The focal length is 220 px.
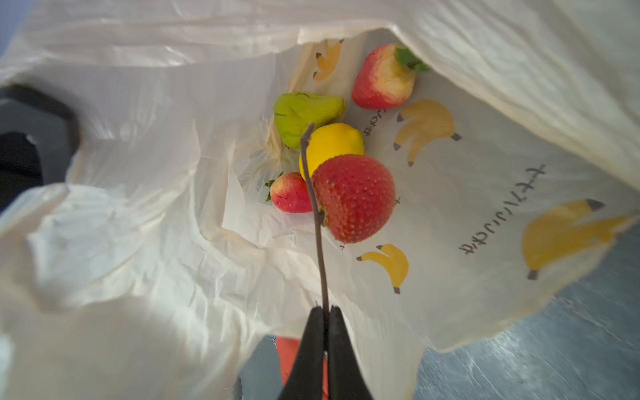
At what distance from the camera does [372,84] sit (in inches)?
8.20

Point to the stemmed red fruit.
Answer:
(353,197)

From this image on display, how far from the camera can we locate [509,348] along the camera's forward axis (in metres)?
0.184

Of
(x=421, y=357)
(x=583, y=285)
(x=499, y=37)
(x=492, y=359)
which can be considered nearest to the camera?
(x=499, y=37)

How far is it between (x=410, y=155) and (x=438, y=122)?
3.7cm

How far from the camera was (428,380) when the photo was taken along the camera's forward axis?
0.231m

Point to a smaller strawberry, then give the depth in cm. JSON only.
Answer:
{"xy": [290, 193], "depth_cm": 26.5}

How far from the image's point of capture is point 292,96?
0.862 ft

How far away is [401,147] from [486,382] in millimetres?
212

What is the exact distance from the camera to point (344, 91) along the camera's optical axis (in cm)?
27.1

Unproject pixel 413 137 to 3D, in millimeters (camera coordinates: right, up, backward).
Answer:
(90, 52, -224)

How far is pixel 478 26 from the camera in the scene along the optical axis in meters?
0.064

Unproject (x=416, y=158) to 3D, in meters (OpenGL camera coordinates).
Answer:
(0.092, 0.033, -0.224)

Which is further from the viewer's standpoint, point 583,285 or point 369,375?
point 369,375

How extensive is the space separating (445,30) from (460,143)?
15.5 centimetres

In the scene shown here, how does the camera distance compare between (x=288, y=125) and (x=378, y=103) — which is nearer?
(x=378, y=103)

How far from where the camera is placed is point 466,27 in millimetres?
65

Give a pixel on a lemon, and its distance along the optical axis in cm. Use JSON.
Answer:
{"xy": [334, 140], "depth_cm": 23.4}

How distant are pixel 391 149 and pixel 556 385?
0.710ft

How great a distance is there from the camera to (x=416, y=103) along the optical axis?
8.64 inches
